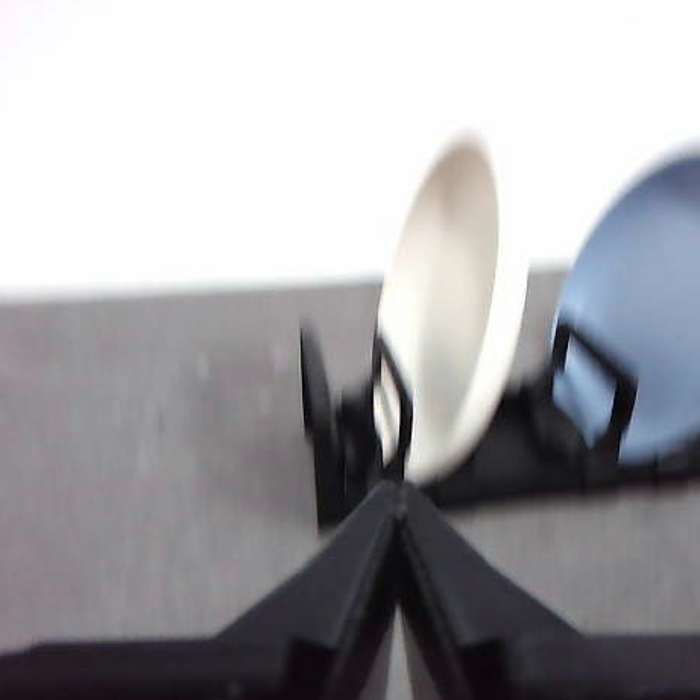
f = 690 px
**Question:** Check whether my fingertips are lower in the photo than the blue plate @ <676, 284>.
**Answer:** yes

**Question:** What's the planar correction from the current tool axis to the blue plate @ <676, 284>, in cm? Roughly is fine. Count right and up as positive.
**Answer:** +18, -4

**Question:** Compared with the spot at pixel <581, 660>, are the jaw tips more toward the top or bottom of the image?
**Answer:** top

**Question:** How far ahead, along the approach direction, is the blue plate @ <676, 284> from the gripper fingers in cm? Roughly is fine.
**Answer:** 34

